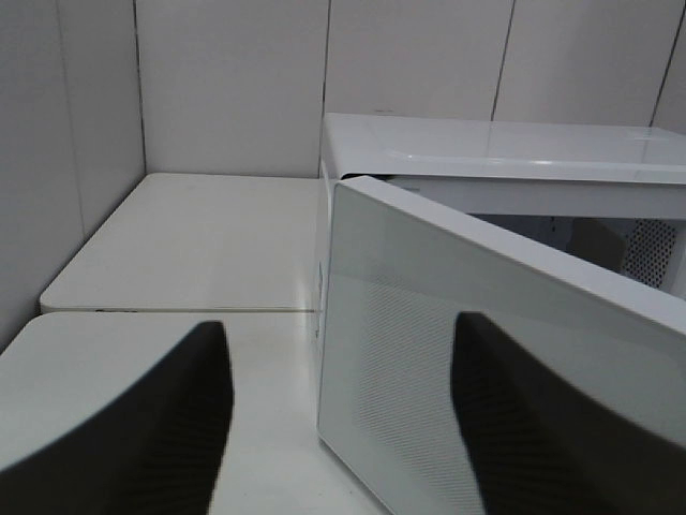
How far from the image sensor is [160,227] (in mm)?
867

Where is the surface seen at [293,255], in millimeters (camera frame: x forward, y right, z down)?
(796, -72, 33)

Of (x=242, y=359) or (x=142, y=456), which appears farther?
(x=242, y=359)

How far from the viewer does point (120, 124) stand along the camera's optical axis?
35.31 inches

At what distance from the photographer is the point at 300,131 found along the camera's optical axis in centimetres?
103.0

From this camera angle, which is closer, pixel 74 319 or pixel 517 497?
pixel 517 497

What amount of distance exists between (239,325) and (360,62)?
553mm

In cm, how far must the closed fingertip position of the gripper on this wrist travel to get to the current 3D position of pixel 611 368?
18.4

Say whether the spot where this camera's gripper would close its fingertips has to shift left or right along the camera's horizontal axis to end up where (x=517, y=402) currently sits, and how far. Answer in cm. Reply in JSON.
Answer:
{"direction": "right", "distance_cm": 2.8}

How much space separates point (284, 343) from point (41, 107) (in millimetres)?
399

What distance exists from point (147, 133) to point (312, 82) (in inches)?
13.08

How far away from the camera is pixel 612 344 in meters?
0.25

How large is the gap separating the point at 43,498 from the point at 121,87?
36.75 inches

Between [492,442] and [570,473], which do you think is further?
[492,442]

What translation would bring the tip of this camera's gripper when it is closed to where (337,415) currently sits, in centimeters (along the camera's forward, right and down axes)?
(31.0, -0.3, 11.6)

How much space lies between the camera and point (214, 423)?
0.353ft

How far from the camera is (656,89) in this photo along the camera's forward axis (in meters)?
1.00

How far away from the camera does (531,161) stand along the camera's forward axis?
407 millimetres

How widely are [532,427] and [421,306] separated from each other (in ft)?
0.82

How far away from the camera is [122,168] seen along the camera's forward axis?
36.23 inches

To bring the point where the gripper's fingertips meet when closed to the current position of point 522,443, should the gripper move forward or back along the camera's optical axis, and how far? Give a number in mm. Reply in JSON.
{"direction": "back", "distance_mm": 39}

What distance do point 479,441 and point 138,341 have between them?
0.57 metres

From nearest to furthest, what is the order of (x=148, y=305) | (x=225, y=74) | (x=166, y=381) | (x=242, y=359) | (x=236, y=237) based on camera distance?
(x=166, y=381) < (x=242, y=359) < (x=148, y=305) < (x=236, y=237) < (x=225, y=74)

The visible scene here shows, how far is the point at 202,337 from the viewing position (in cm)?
10.8

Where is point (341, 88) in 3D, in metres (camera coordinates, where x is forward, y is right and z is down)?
(0.982, 0.001, -0.270)

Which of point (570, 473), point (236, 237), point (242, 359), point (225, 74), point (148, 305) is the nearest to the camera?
point (570, 473)

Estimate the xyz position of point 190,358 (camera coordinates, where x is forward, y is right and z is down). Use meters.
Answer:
(0.098, -0.028, 0.023)
